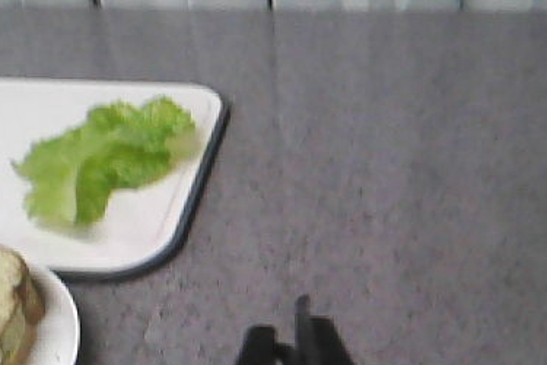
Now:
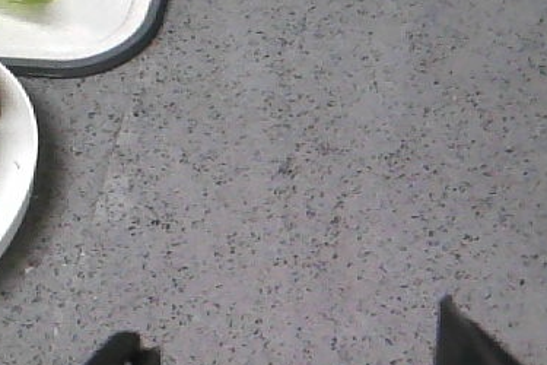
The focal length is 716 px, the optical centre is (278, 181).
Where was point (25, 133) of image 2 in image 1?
[66, 330]
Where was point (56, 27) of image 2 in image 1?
[97, 242]
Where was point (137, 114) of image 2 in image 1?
[163, 314]
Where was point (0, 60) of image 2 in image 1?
[51, 269]
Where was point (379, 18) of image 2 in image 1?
[369, 237]
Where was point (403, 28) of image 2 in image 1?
[389, 245]
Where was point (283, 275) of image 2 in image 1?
out of view
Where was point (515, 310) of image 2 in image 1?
out of view
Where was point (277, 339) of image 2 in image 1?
out of view
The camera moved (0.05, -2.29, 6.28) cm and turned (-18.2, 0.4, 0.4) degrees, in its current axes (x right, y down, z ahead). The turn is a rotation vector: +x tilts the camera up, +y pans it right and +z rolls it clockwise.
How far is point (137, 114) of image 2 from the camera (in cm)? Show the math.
Same point in image 1: (163, 314)
Lens distortion: small
Without the rotation = (163, 314) rotated by (18.2, -0.4, -0.4) degrees = (159, 85)
Disparity in y = 85 - 114 = -29 px
Pixels from centre = 85 - 181 = -96 px
Depth = (focal length * move down - pixels from centre * move ahead) / disparity = (716 * (-2.29) - (-96) * 6.28) / (-29) = (-1639.64 - (-602.88)) / (-29) = -1036.76 / (-29) = 35.8 cm
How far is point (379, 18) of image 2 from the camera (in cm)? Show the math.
Same point in image 1: (369, 237)
Lens distortion: small
Without the rotation = (369, 237) rotated by (18.2, -0.4, -0.4) degrees = (366, 5)
Disparity in x = 366 - 379 = -13 px
Pixels from centre = 366 - 278 = 88 px
Depth = (focal length * move right - pixels from centre * move ahead) / disparity = (716 * 0.05 - 88 * 6.28) / (-13) = (35.8 - 552.64) / (-13) = -516.84 / (-13) = 39.8 cm
